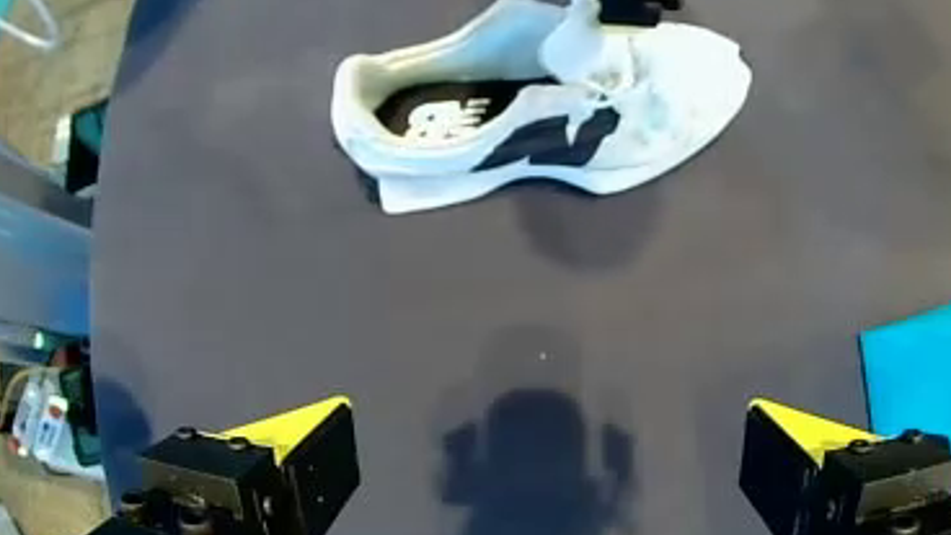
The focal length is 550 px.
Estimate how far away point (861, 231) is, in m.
0.393
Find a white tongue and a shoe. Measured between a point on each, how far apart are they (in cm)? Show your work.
White tongue: at (580, 52), depth ≈ 31.7 cm
Shoe: at (533, 91), depth ≈ 29.9 cm
Offset in the image plane ≈ 3.9 cm
Depth offset = 31.7 − 29.9 = 1.8 cm
Distance = √(offset in the image plane² + depth offset²) = √(3.9² + 1.8²) = 4.3 cm
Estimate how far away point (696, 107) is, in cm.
35.9
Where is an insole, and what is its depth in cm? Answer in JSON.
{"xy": [443, 112], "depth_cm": 35.9}
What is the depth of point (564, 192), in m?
0.393
